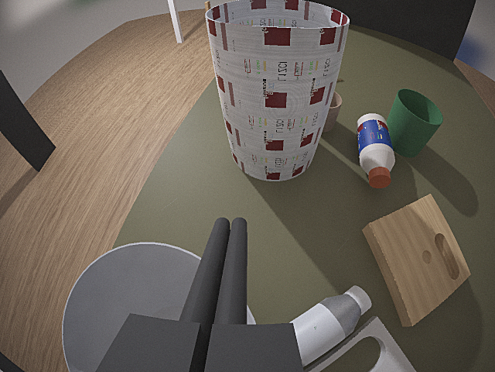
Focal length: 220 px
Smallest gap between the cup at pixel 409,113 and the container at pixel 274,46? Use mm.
128 mm
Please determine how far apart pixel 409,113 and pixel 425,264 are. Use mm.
204 mm
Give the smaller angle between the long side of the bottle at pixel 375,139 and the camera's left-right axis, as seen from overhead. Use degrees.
76°
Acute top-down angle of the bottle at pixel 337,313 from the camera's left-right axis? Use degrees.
30°
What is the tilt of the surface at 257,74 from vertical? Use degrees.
1°
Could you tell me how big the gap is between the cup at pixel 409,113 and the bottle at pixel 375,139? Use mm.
9 mm
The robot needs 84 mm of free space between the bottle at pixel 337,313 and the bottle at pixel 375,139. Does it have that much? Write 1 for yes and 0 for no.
1
